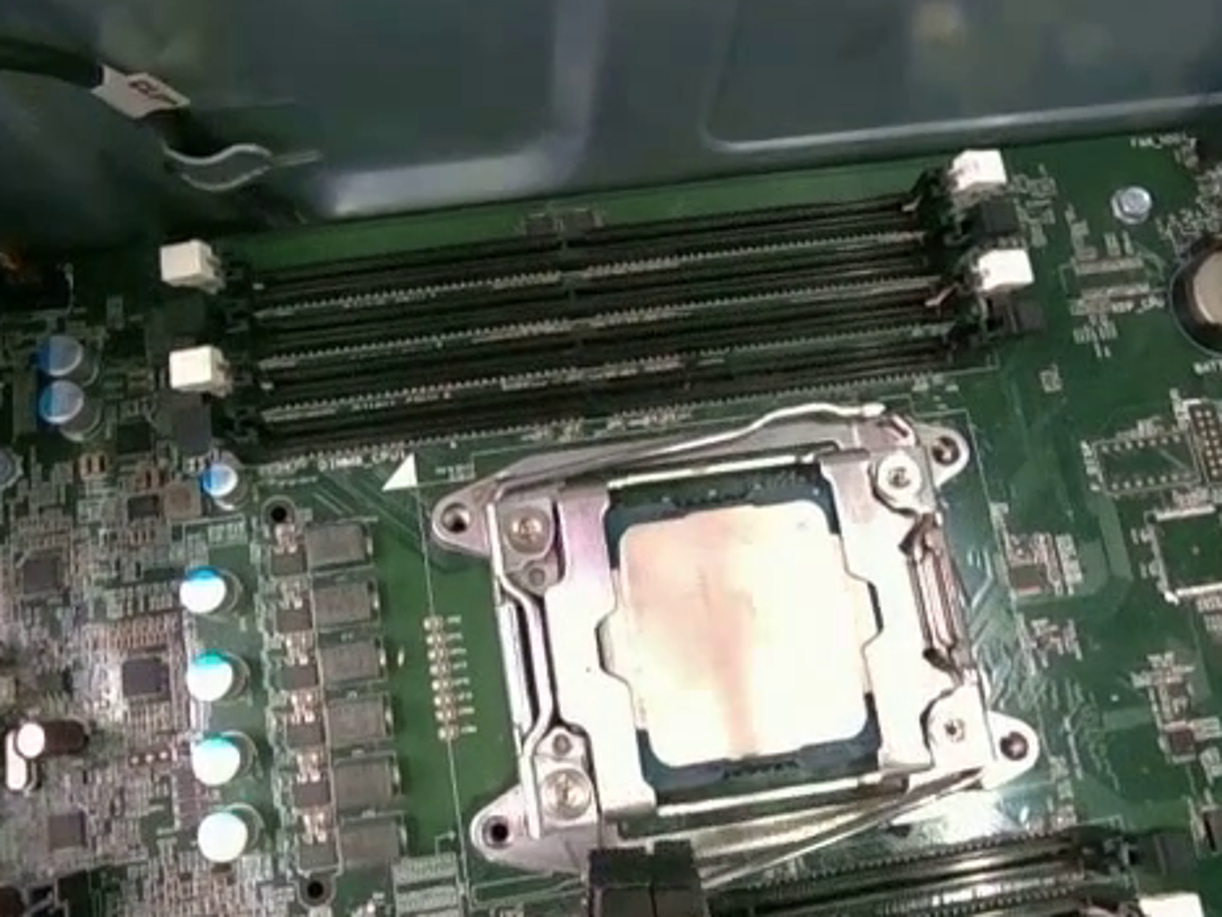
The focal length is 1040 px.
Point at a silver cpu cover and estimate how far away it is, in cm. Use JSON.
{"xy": [728, 605], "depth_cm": 18.2}
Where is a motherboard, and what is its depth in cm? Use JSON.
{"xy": [345, 574], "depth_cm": 18.6}
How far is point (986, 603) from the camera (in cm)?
19.3
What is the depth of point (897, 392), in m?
0.20
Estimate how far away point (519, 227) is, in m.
0.20
